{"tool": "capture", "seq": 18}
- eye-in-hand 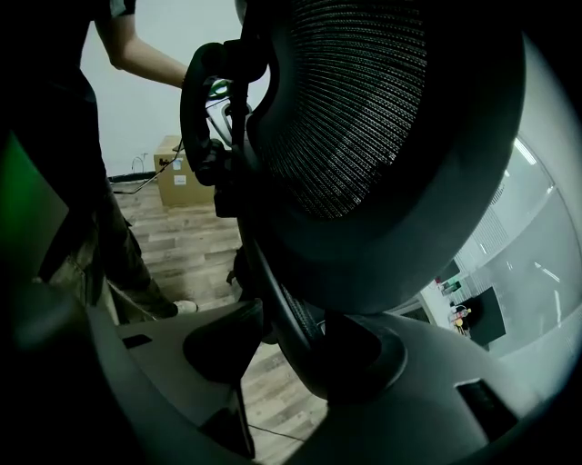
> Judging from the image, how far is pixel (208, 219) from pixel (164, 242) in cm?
44.8 cm
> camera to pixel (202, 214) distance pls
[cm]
120.9 cm
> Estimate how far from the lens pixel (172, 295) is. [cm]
71.7 cm
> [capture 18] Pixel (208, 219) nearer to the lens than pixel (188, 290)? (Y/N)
N
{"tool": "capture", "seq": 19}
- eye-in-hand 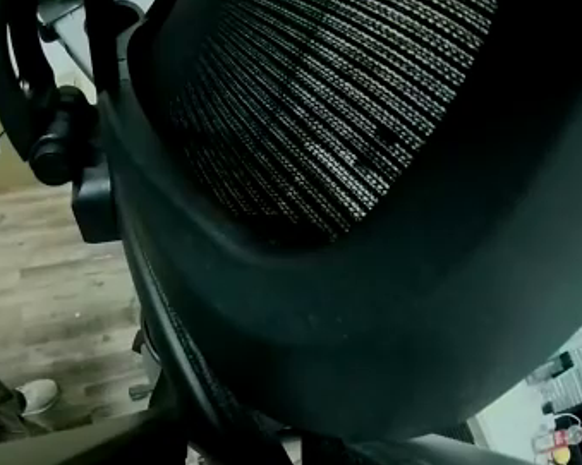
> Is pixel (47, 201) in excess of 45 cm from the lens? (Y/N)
Y
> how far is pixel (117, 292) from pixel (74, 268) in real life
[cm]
24.4 cm
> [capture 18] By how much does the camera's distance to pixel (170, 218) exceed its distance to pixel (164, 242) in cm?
13.6 cm
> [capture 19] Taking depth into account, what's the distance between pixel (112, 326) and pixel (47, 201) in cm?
85.6 cm
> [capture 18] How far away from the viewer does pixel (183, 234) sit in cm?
101.3 cm
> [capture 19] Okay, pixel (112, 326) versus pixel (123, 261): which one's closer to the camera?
pixel (112, 326)
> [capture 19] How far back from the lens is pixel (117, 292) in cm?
95.9 cm
